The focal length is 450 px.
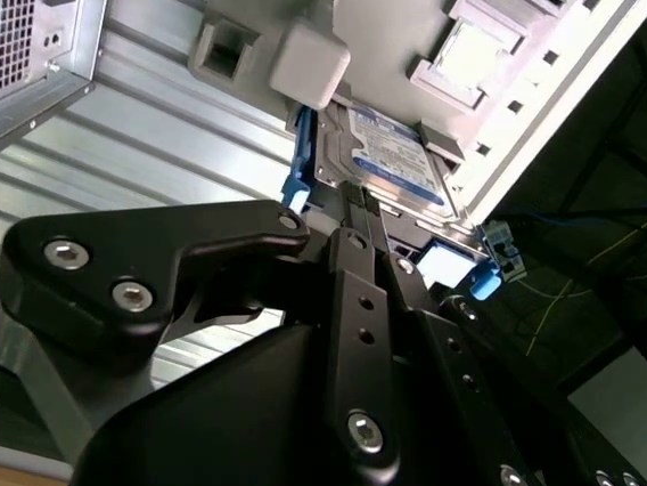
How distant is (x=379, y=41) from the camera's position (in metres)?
0.311

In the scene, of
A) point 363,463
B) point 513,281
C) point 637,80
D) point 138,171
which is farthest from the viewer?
point 513,281

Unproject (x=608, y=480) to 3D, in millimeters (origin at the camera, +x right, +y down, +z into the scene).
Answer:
(53, 44, 82)

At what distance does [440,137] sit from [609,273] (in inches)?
55.61

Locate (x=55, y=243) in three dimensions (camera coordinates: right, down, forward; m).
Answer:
(-0.044, 0.000, 0.073)

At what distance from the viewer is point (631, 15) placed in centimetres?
30.5

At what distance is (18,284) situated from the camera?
67 millimetres

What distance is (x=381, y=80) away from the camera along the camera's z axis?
325 millimetres

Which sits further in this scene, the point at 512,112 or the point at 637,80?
the point at 637,80

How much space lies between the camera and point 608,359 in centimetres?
163.6

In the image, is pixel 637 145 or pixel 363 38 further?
pixel 637 145

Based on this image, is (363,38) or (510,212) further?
(510,212)

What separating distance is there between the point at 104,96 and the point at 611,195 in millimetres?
1375

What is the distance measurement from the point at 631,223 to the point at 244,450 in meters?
1.589

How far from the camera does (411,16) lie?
0.988 feet

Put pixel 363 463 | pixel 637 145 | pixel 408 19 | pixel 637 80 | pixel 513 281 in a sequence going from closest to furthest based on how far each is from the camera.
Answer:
1. pixel 363 463
2. pixel 408 19
3. pixel 637 80
4. pixel 637 145
5. pixel 513 281

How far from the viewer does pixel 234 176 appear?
379 millimetres

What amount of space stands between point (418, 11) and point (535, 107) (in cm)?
12.0

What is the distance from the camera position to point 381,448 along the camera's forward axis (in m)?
0.064

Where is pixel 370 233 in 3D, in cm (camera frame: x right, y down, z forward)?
(1.5, -0.3, 14.3)

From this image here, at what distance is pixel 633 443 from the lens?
148.5 centimetres

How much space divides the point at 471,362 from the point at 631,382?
6.042 ft
